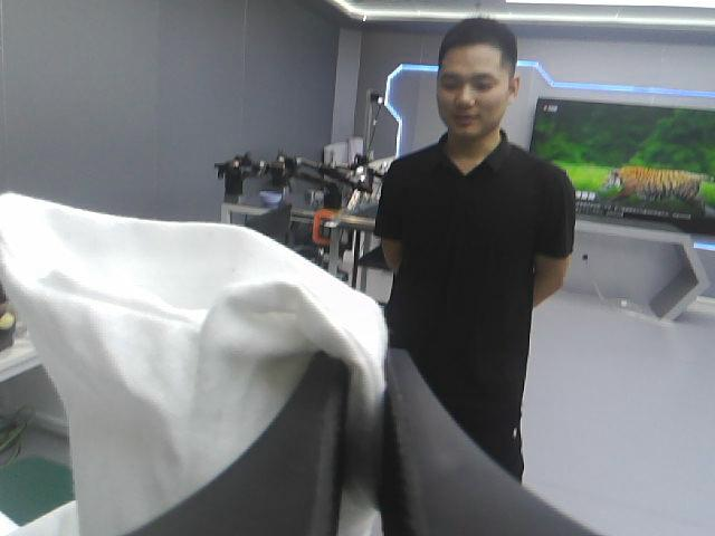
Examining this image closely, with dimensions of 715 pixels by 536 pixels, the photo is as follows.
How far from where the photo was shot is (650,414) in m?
2.990

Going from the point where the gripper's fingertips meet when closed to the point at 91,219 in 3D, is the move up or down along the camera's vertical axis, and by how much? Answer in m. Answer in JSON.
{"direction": "up", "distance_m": 0.038}

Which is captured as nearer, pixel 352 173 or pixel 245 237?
pixel 245 237

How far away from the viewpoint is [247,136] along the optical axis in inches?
152.99

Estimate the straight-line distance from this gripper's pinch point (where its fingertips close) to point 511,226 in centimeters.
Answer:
112.8

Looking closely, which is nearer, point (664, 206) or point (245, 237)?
point (245, 237)

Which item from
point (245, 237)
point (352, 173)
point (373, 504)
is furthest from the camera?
point (352, 173)

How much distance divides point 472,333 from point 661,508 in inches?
62.09

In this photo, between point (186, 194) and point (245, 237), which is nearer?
point (245, 237)

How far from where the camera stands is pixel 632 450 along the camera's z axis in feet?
8.611

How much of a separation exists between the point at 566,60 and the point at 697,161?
3.957ft

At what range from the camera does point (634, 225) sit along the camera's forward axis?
13.900 ft

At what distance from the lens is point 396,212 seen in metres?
1.322

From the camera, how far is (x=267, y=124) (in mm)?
4118

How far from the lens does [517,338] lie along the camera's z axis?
129.9cm

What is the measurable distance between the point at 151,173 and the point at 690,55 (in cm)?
377.0

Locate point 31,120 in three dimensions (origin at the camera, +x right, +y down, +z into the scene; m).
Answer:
(-1.362, -0.513, 2.342)

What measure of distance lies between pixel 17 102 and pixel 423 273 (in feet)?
6.334

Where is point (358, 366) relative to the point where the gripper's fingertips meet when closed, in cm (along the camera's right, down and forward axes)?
(-0.1, -0.9, -2.0)

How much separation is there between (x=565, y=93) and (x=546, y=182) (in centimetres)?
340.3

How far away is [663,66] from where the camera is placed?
4.041 m

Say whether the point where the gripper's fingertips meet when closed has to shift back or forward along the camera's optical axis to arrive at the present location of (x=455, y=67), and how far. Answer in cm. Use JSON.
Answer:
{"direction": "forward", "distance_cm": 97.7}

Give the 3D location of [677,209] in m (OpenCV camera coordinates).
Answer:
(2.398, -0.244, 4.155)

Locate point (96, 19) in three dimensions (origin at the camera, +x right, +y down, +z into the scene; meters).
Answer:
(-1.195, -1.027, 2.568)

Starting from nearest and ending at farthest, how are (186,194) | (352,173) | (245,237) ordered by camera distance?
(245,237)
(352,173)
(186,194)

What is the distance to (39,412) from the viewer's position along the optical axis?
2.509 metres

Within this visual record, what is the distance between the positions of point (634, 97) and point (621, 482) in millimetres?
2883
